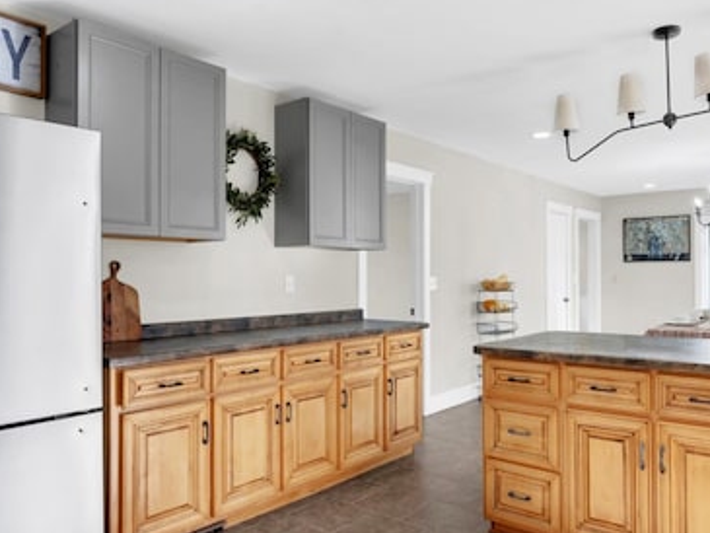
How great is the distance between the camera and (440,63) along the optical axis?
11.9ft

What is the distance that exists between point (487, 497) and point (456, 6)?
7.63 feet

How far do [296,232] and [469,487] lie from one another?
1.92 metres

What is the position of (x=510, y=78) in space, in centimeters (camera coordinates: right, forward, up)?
(99, 388, 118)

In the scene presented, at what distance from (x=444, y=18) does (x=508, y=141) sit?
8.80ft

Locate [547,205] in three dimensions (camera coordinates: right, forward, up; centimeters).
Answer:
(242, 761, 76)

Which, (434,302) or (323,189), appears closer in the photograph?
(323,189)

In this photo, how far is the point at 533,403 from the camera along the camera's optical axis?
2717mm

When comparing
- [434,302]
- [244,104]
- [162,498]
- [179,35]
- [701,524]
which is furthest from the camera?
[434,302]

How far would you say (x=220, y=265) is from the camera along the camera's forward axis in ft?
12.4

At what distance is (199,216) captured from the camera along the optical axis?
3364 mm

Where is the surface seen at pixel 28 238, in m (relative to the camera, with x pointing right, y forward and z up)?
(-1.14, 2.20, 0.09)

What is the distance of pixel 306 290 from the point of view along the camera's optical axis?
434 centimetres

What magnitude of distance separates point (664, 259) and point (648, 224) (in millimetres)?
550

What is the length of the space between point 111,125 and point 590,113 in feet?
10.9

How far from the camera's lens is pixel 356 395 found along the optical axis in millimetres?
3763

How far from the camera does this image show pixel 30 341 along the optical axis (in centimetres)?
219

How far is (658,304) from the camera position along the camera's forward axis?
857cm

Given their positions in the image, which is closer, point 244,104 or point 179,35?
point 179,35

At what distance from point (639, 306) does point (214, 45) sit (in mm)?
7476

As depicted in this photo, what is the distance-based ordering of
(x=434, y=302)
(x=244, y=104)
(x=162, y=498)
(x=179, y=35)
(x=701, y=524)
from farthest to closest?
1. (x=434, y=302)
2. (x=244, y=104)
3. (x=179, y=35)
4. (x=162, y=498)
5. (x=701, y=524)

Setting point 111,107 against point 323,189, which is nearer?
point 111,107

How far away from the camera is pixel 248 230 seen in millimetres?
3976
